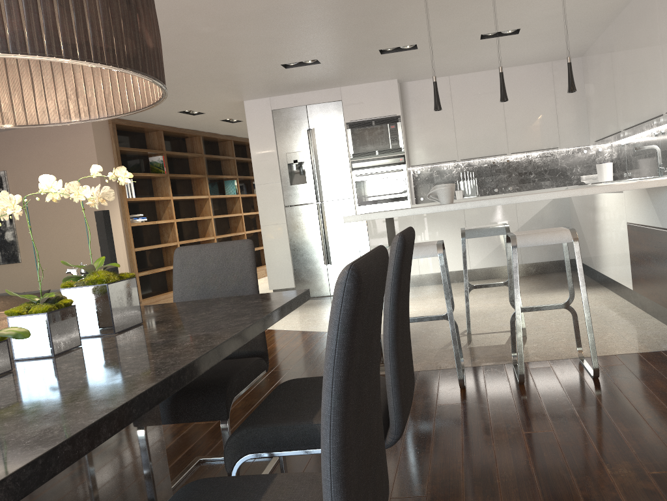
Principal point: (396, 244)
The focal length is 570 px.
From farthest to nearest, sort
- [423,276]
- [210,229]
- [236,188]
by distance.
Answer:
1. [236,188]
2. [210,229]
3. [423,276]

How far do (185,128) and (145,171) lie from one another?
3.12 feet

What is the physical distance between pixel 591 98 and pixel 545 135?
67 cm

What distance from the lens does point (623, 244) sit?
15.1 ft

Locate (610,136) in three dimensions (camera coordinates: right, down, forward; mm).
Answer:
(2228, -1123, 5960)

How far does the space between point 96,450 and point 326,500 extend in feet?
3.48

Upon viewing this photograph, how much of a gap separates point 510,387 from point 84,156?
6.06 metres

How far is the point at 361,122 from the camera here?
22.6 ft

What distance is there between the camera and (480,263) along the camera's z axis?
6.87 meters

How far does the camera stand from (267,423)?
5.14 feet

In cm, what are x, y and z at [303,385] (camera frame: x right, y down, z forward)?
(-30, 46, 187)

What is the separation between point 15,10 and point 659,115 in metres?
4.41

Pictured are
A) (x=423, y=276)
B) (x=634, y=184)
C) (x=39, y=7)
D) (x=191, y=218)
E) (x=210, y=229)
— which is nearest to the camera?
(x=39, y=7)

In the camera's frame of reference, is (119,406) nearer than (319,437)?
Yes

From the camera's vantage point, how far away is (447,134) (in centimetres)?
703

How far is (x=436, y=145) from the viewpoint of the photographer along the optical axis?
278 inches

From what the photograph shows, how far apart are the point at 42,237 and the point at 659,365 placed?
7.15 metres

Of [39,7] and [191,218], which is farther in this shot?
[191,218]

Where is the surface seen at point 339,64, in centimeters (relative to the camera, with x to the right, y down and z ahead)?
(-58, -182, 581)

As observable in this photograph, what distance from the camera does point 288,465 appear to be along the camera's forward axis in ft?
7.95

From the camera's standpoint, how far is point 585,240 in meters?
6.05

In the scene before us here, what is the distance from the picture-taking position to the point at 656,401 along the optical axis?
264 cm

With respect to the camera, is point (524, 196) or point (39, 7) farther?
point (524, 196)
